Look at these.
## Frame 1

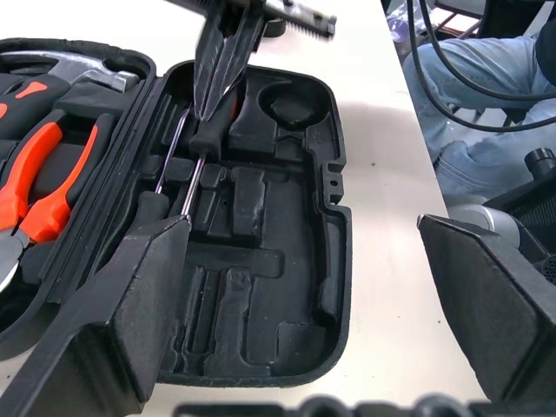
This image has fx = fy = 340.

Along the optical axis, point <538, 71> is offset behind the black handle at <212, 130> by 61 cm.
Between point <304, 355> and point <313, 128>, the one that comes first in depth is point <304, 355>.
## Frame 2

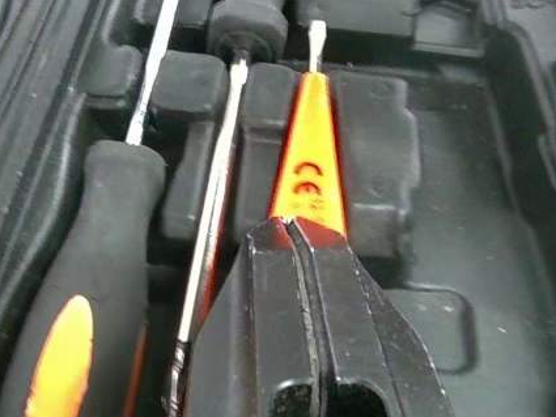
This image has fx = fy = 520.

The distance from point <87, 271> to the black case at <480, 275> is 9 cm.
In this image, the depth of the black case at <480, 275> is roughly 13 cm.
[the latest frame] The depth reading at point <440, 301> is 12 cm.
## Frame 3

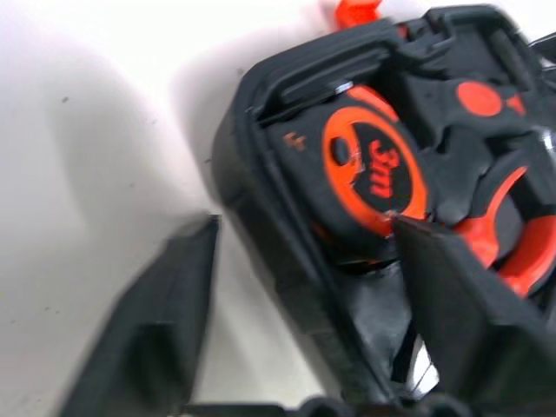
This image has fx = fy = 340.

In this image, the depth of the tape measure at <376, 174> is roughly 11 cm.
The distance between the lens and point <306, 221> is 10 cm.
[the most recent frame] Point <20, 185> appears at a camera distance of 8 cm.
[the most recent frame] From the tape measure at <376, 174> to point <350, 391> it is 7 cm.
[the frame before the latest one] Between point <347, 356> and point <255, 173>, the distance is 6 cm.
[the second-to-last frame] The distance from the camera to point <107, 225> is 10 cm.
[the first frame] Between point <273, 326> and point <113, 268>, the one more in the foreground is point <113, 268>.
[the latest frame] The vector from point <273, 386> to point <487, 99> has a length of 16 cm.
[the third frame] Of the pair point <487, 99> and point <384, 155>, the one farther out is point <487, 99>.
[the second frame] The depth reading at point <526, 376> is 11 cm.
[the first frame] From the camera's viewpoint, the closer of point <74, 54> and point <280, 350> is point <280, 350>.
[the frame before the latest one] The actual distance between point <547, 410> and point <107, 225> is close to 10 cm.
